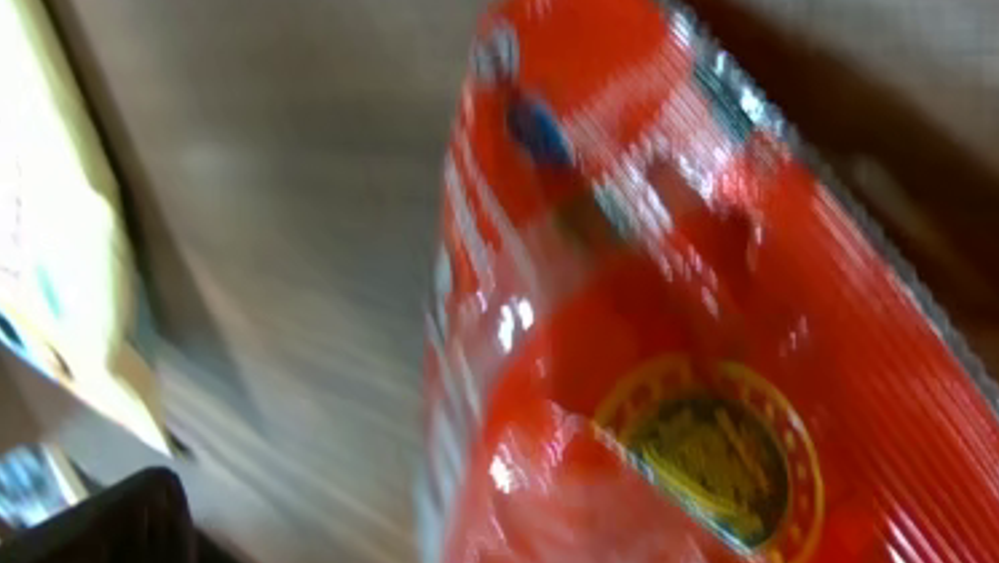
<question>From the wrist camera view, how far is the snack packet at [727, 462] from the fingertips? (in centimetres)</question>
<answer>1.7cm.</answer>
